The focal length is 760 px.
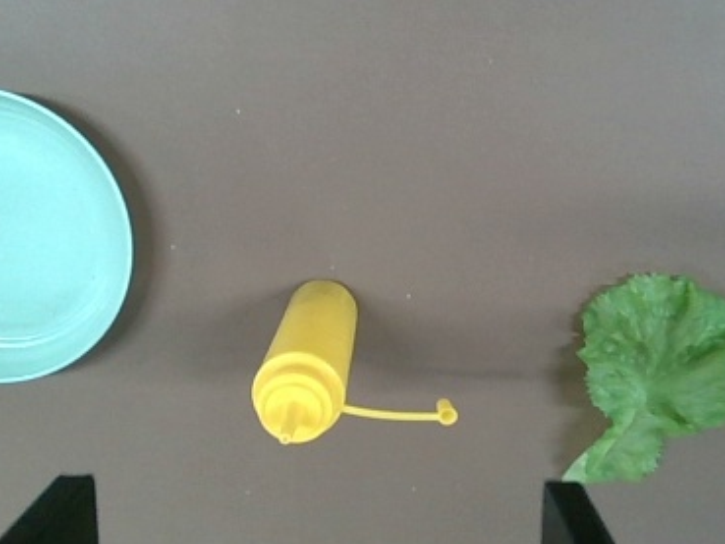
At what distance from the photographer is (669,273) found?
51.0 centimetres

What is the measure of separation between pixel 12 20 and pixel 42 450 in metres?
0.302

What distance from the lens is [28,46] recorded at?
0.479 m

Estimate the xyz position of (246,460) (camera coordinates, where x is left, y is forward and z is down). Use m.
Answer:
(0.083, 0.559, 0.135)

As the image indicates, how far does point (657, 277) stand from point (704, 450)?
0.454 feet

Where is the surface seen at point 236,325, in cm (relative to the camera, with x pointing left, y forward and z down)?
(8.6, 52.9, 3.6)

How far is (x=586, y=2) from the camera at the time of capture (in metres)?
0.462

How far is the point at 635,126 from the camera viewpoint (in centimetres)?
48.3

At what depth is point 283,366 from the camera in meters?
0.387

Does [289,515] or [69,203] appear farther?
[289,515]

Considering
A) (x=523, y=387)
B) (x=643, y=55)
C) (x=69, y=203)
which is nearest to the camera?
(x=643, y=55)

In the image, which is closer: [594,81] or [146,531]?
[594,81]

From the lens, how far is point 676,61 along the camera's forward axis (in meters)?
0.470

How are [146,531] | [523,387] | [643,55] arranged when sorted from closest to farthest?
[643,55]
[523,387]
[146,531]

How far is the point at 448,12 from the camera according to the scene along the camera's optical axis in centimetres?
46.6

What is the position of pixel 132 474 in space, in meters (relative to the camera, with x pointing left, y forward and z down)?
(0.167, 0.565, 0.146)

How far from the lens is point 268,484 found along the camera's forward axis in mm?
564

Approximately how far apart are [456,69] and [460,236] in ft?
0.360

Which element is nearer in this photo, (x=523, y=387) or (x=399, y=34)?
(x=399, y=34)

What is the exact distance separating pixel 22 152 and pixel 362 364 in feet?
0.873

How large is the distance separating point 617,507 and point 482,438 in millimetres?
115

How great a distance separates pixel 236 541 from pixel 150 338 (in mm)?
168

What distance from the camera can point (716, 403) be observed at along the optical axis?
0.509m
